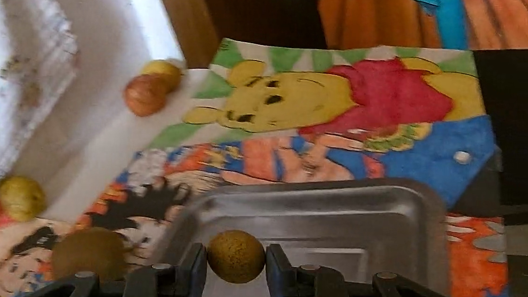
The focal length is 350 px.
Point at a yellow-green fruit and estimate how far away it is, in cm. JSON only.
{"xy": [235, 255], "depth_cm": 12.5}
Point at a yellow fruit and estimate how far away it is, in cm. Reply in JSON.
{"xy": [21, 197], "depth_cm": 35.3}
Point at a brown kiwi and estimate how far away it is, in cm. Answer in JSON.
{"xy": [97, 250], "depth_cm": 24.1}
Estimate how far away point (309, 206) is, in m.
0.252
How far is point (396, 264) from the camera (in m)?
0.189
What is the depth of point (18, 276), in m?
0.298
